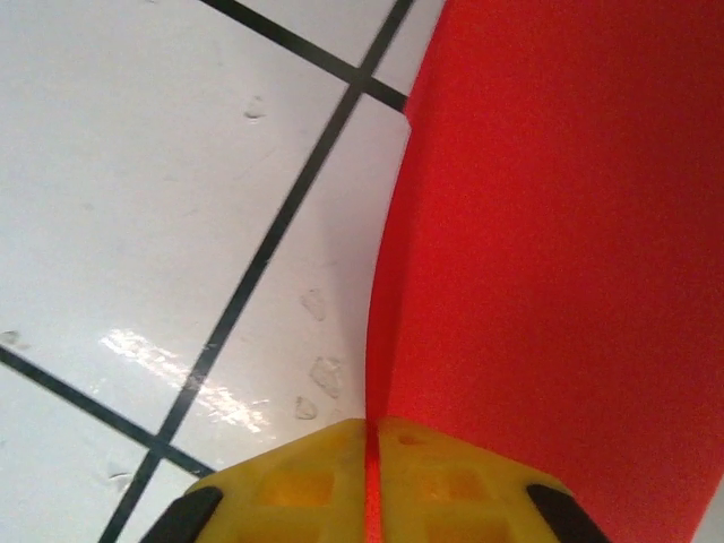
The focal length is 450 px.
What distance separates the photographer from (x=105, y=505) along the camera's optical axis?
111 mm

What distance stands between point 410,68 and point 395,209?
32 millimetres

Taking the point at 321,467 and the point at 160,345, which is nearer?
the point at 321,467

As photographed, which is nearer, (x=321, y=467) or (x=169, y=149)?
(x=321, y=467)

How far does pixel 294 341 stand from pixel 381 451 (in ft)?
0.13

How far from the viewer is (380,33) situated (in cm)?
10.1

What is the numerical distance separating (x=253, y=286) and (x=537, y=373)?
6.9cm

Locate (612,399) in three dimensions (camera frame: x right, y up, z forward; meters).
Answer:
(0.059, -0.029, 0.103)

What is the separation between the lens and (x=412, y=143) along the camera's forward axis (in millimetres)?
101

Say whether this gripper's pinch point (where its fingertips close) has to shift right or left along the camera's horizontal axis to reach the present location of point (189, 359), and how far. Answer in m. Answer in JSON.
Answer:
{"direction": "left", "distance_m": 0.044}

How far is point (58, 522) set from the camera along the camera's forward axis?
11.2cm

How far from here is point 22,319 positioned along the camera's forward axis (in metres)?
0.11

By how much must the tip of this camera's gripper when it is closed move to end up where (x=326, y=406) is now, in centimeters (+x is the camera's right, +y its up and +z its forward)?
(-1.0, 0.3, 1.4)

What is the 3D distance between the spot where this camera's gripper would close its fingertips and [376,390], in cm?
1.4

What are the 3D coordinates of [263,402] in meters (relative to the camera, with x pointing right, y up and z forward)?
(-0.024, -0.030, 0.108)

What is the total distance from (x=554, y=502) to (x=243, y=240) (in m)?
0.08

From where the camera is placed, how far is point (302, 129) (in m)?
0.10

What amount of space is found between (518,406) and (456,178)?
0.06m

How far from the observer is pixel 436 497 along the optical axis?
0.235 ft

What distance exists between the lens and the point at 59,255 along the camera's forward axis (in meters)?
0.11

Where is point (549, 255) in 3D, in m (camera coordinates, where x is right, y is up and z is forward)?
(0.043, 0.005, 0.101)

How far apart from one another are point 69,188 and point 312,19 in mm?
70

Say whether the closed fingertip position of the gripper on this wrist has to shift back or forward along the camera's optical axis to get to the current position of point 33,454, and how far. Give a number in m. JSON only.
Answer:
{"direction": "forward", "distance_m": 0.018}

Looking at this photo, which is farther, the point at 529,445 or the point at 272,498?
the point at 529,445

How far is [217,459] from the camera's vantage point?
109 mm
